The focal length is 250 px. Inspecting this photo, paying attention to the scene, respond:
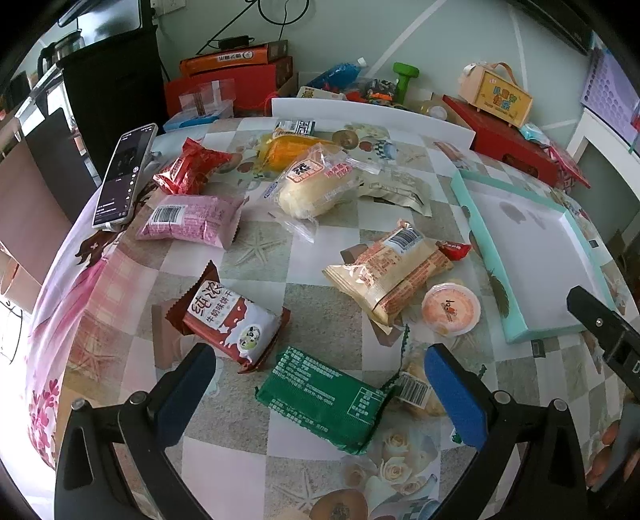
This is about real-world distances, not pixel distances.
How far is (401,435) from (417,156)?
1.183 feet

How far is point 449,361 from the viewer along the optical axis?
8.7cm

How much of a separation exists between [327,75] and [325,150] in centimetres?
48.8

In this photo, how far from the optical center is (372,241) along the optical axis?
0.229 metres

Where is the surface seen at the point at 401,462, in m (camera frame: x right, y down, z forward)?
(0.057, 0.130, 0.128)

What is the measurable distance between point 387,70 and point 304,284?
70.3cm

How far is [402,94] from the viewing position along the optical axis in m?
0.522

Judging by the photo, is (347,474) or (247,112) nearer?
(347,474)

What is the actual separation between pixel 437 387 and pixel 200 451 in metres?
0.157

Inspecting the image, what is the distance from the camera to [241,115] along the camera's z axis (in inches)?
18.93

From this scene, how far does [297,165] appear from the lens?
208mm

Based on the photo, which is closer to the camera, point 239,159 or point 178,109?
point 239,159

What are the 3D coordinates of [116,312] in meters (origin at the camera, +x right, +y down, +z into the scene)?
(-0.174, 0.032, 0.157)

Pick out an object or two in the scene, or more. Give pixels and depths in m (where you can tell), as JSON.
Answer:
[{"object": "phone", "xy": [125, 176], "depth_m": 0.232}, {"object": "black cabinet", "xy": [112, 76]}]

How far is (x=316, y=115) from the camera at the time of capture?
0.384 m

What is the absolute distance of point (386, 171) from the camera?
0.877 ft

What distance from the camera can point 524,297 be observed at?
0.658ft

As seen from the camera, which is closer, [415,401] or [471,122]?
[415,401]
